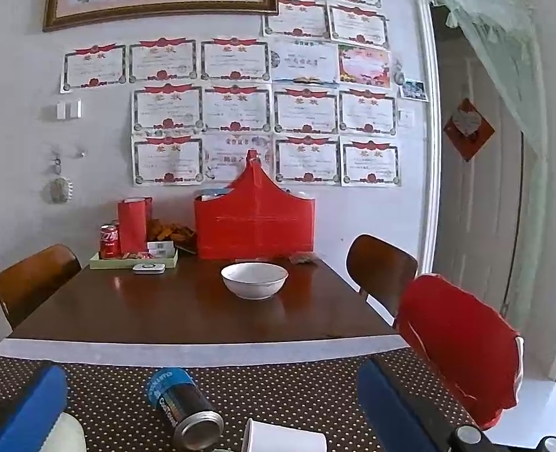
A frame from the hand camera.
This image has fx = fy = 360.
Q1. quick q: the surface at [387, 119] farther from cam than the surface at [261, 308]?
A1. Yep

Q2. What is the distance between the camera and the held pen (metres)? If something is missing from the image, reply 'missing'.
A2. missing

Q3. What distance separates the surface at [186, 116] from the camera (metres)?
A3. 1.336 m

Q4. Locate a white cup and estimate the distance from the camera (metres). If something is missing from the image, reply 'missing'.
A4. [286, 447], 0.323 m

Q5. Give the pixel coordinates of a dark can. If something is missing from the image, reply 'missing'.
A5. [186, 413]

